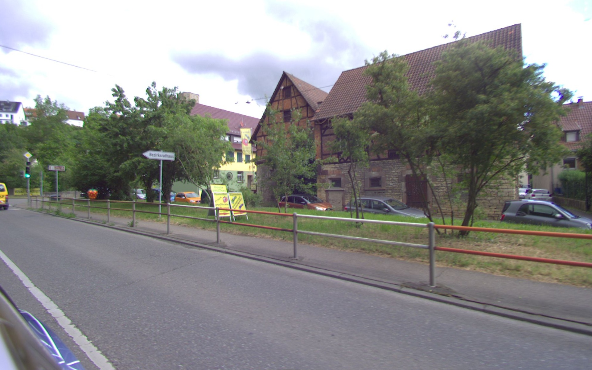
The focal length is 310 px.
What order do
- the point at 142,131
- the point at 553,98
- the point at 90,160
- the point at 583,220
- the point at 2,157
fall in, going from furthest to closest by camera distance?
the point at 2,157 > the point at 90,160 > the point at 142,131 > the point at 583,220 > the point at 553,98

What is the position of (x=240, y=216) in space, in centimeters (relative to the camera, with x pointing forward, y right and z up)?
(1197, -196, -123)

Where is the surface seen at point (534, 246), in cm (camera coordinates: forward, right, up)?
(631, 498, -124)

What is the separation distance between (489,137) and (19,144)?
6777 cm

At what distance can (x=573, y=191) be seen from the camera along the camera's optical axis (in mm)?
27599

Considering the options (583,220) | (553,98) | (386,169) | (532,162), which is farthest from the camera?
(386,169)

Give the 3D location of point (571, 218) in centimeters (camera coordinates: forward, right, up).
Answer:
(971, 885, -106)

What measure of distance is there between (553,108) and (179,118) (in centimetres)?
1358

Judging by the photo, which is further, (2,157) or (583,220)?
(2,157)

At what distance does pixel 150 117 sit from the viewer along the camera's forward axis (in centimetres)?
1747

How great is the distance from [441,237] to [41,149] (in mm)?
64343

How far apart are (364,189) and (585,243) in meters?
14.2

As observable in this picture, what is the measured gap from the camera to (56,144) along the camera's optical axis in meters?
52.6

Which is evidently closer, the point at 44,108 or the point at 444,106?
the point at 444,106

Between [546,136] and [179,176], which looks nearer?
[546,136]

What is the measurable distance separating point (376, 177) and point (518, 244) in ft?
45.3

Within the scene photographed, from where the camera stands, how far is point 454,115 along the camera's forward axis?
22.1 ft

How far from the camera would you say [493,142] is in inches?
217

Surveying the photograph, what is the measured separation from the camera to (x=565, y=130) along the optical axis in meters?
4.94

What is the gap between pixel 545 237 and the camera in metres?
6.75

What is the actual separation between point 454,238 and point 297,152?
527 centimetres

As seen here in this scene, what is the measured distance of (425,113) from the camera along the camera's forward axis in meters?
7.99

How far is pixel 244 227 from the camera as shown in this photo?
30.6 ft
